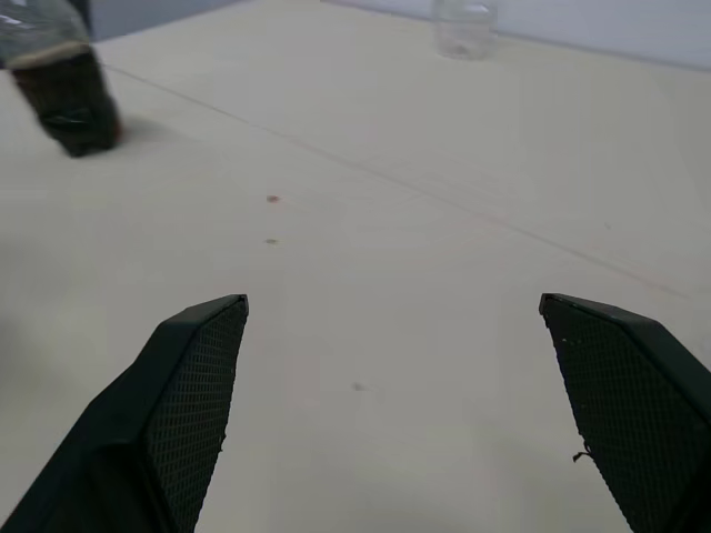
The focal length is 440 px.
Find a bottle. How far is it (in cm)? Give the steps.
Location: (464, 22)
Opposite edges: (434, 29), (494, 29)
Size in the image = 494 − 434 = 60 px
Real size ≈ 6.9 cm
Distance from the camera = focal length × real size / size in the image = 440 × 6.9 / 60 = 50.6 cm
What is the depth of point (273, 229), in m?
0.299
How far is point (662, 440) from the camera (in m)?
0.063
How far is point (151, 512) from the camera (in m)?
0.060
